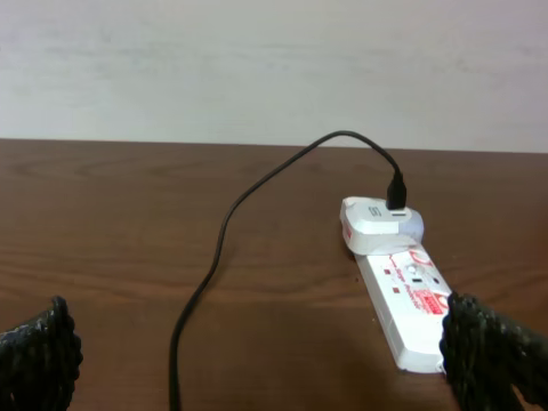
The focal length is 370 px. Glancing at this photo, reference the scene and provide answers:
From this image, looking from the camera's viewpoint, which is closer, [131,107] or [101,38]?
[101,38]

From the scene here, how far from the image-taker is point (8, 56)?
1.710 ft

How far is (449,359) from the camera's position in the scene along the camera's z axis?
9.3 centimetres

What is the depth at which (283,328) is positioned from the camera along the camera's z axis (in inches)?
11.73

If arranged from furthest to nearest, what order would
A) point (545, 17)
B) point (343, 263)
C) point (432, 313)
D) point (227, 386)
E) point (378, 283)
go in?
point (545, 17) → point (343, 263) → point (378, 283) → point (432, 313) → point (227, 386)

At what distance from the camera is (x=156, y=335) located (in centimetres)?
28.7

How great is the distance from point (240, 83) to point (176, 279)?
0.344m

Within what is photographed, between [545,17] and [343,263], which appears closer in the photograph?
[343,263]

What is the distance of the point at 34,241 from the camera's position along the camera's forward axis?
38.0cm

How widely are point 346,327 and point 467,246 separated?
0.612ft

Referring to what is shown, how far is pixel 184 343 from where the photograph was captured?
0.924 ft

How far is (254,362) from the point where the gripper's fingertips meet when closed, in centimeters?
19.3

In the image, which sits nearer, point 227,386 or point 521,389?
point 521,389

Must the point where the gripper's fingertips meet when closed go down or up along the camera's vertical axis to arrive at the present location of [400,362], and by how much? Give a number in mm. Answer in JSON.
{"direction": "down", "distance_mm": 78}

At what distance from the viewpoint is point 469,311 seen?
86 mm

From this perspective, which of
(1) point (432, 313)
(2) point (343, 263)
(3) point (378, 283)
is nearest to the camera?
(1) point (432, 313)

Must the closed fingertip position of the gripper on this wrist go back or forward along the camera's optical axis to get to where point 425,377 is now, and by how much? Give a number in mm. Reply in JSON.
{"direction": "forward", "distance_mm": 170}

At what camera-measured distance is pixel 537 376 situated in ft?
0.216

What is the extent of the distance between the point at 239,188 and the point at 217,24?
24.0 cm

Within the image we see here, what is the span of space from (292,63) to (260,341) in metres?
0.420

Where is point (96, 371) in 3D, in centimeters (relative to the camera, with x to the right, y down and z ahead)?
(-12.7, 11.9, 25.8)

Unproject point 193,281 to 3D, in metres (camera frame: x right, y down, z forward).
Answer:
(-0.075, 0.070, 0.340)

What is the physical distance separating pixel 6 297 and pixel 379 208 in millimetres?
345

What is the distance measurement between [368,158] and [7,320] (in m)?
0.498

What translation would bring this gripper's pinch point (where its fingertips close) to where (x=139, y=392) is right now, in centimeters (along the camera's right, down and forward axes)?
(-8.6, 9.3, 15.2)

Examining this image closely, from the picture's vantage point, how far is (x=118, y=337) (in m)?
0.283

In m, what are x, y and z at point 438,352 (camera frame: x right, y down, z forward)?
(0.114, 0.102, 0.262)
